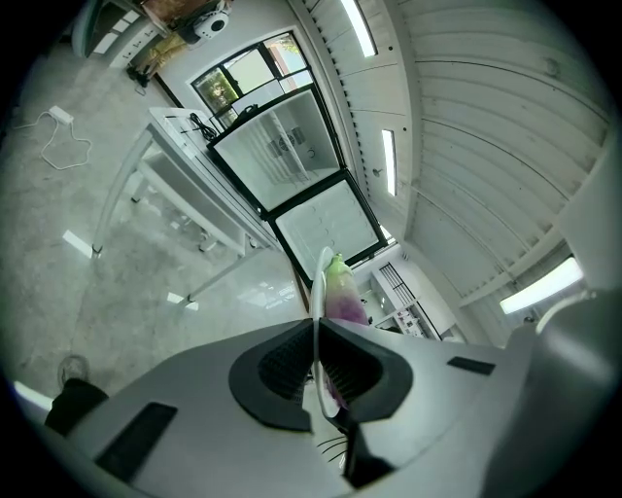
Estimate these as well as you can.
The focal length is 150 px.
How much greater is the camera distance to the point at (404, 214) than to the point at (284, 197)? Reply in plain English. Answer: It's 2.32 meters deeper.
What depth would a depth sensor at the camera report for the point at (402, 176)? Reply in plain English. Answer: I'd say 2.39 meters.
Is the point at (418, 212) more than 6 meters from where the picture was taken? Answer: no
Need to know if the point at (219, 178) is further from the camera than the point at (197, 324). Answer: no
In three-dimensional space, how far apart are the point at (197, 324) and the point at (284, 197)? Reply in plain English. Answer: Looks like 1.01 meters.
